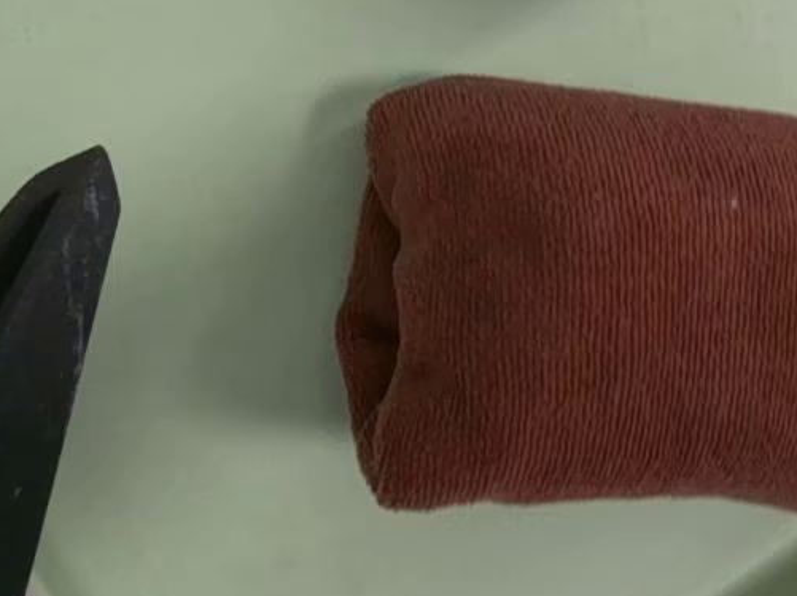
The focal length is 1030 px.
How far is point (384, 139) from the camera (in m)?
0.197
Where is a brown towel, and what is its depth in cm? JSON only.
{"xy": [625, 326], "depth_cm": 16.6}
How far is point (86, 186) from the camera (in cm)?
11.3
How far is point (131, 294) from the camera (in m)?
0.211
